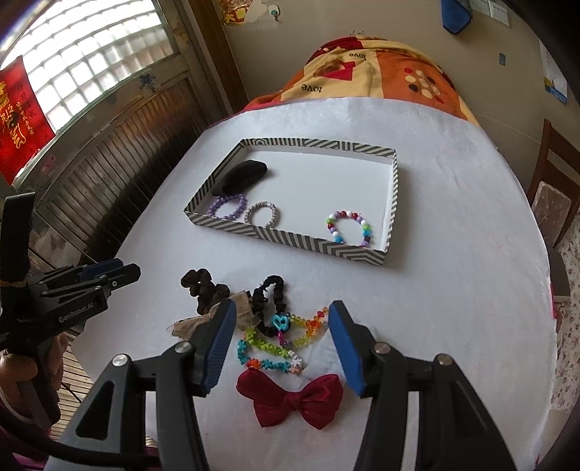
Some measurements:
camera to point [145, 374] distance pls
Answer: 62 mm
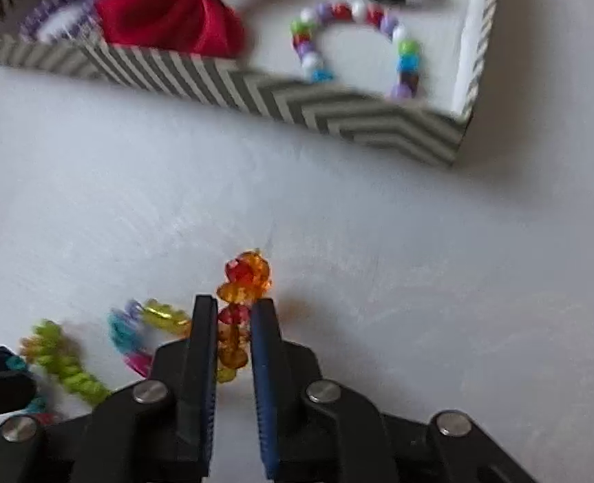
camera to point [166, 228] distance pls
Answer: 173 mm
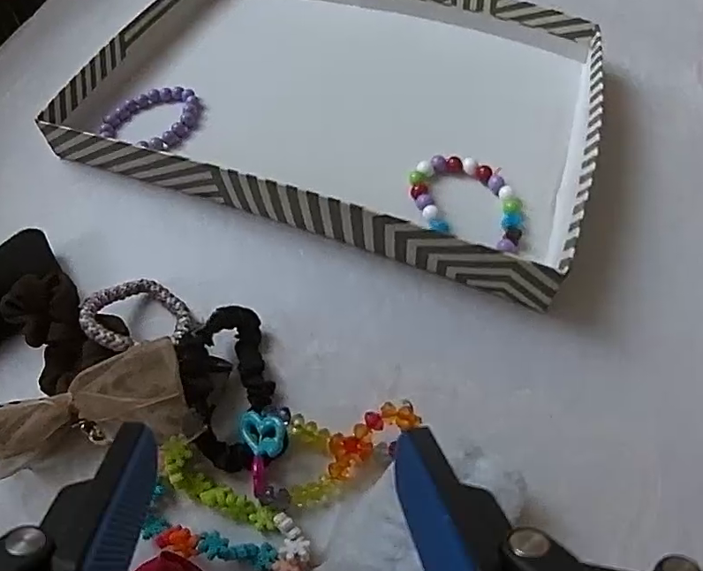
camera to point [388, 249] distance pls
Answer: 264 mm
